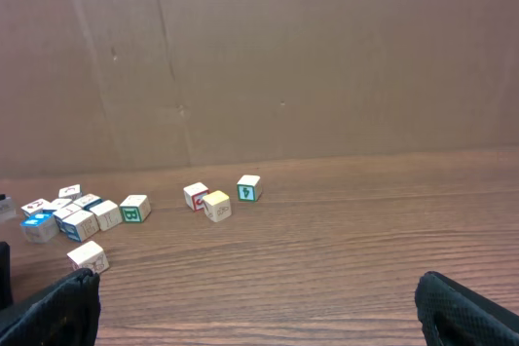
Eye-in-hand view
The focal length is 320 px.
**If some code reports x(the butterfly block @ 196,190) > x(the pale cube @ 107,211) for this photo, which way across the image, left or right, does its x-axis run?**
right

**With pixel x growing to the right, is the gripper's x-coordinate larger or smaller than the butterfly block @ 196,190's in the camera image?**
larger

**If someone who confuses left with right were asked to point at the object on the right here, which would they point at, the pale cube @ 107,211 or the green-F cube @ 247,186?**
the pale cube

